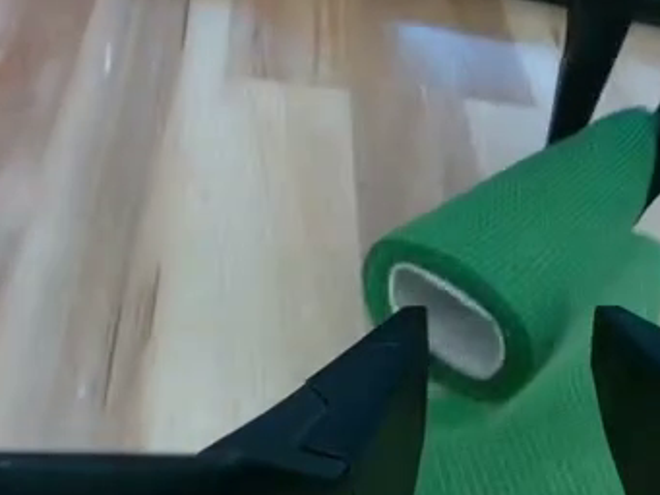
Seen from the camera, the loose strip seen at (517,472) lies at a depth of 6 in.
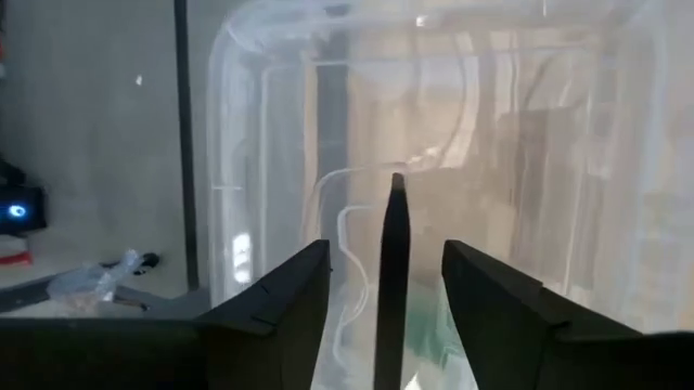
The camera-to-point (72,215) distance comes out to 75 in.
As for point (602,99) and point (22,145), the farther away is point (22,145).
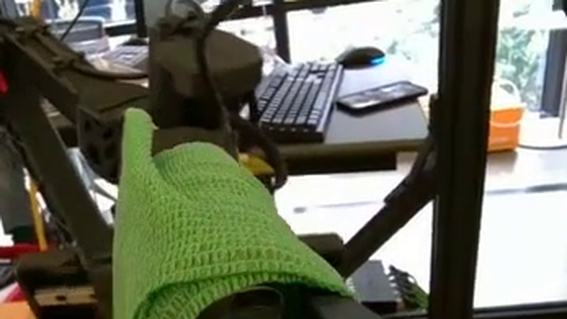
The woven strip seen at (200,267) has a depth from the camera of 4 in.
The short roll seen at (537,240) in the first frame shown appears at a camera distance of 5 in.
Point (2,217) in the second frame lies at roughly 73 in from the camera.
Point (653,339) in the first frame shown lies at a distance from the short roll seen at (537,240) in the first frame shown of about 2 in.
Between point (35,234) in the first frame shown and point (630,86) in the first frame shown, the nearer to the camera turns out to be point (35,234) in the first frame shown.
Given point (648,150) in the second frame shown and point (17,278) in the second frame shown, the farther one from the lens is point (17,278) in the second frame shown.
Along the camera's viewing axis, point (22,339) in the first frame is 6 in out.
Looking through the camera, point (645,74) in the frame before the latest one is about 9 in away.
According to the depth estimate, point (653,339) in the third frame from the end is 3 in from the camera.
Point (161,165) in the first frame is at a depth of 8 in.
